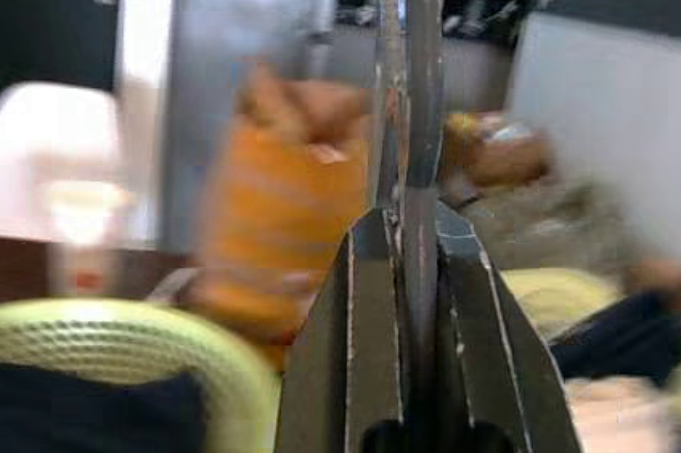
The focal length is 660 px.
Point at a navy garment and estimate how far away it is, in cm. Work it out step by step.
Pixel: (636, 336)
Edge pixels: (604, 309), (641, 376)
Apparent size = √((641 − 604)² + (376 − 309)²) = 77 px
Real size ≈ 6.6 cm
Distance = focal length × real size / apparent size = 660 × 6.6 / 77 = 56.6 cm
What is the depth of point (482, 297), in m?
0.08
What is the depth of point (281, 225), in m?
0.57
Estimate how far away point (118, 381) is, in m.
0.57
